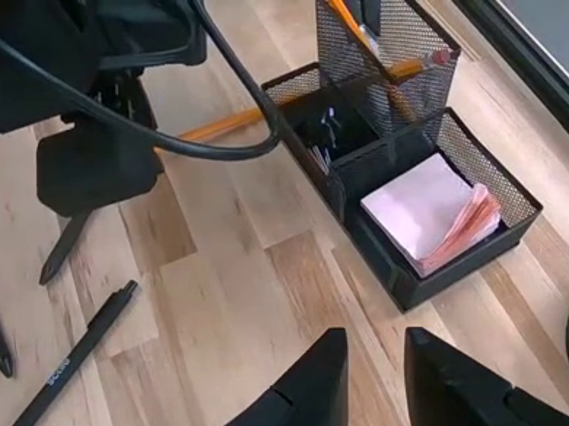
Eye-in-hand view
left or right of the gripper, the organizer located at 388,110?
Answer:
right
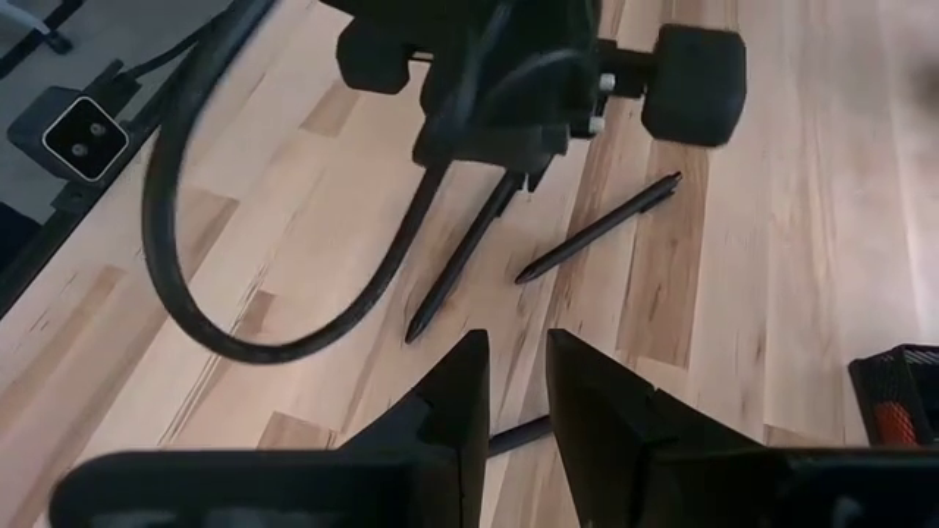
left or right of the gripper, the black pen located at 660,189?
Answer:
right
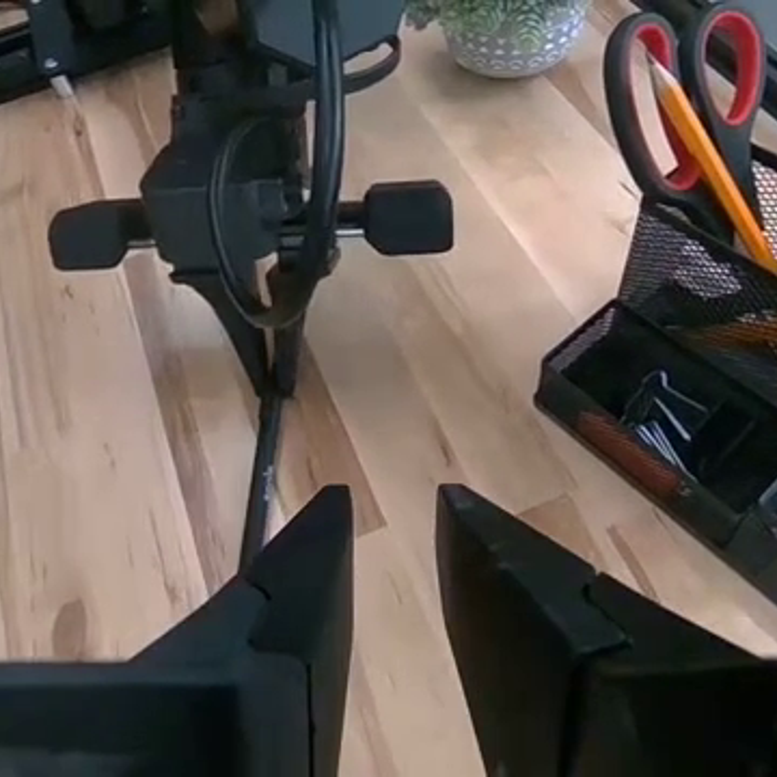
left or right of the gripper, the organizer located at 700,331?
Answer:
right
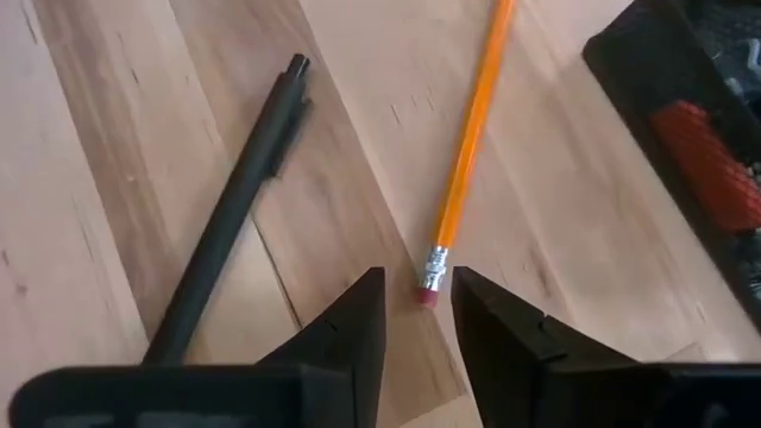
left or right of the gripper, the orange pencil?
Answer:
right
